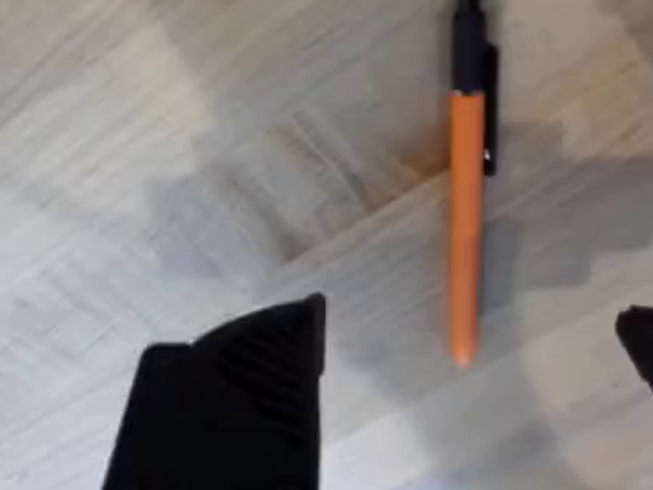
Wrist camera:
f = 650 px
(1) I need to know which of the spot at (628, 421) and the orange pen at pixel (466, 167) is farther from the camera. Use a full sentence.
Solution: Depth comparison of the spot at (628, 421) and the orange pen at pixel (466, 167): the farther is the spot at (628, 421).
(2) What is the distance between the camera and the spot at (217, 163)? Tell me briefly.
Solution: The depth at the spot at (217, 163) is 220mm.
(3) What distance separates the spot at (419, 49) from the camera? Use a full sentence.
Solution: Seen from the camera, the spot at (419, 49) lies at a depth of 210mm.
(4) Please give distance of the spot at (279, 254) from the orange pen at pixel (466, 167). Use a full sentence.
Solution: Measured point to point, the spot at (279, 254) and the orange pen at pixel (466, 167) are 73mm apart.
